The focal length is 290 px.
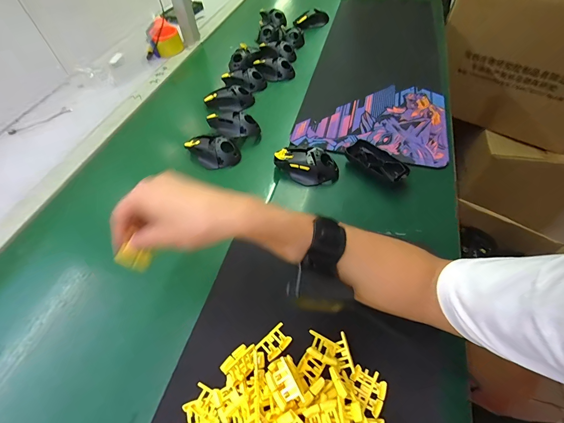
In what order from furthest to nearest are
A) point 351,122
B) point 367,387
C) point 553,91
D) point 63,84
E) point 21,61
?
point 553,91, point 63,84, point 21,61, point 351,122, point 367,387

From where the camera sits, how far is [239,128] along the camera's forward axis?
0.572 metres

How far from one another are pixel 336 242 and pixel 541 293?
0.513 ft

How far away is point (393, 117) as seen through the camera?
60.6 cm

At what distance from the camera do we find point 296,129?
0.594 meters

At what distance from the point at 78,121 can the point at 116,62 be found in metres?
0.240

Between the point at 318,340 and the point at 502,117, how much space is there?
1.229 m

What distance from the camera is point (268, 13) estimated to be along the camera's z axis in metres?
0.937

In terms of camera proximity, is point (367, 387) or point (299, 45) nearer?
point (367, 387)

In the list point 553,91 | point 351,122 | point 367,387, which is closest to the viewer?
point 367,387

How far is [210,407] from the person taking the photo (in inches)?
12.15

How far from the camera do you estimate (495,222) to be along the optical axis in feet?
2.863

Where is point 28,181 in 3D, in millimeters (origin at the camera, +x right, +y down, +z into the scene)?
(-521, -61, 595)

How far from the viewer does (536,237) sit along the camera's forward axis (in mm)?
824

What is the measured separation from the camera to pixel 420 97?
64.0 centimetres

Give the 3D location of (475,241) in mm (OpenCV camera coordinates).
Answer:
(633, 99, 946)

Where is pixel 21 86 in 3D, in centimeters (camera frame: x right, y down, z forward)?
(-67.8, -32.7, 75.3)

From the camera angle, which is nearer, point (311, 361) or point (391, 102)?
point (311, 361)

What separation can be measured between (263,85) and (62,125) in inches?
19.55

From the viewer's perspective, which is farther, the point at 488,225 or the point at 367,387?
the point at 488,225

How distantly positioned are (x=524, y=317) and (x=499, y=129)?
1.251 metres

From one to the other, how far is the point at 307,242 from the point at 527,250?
913 mm

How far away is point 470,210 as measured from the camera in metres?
0.899
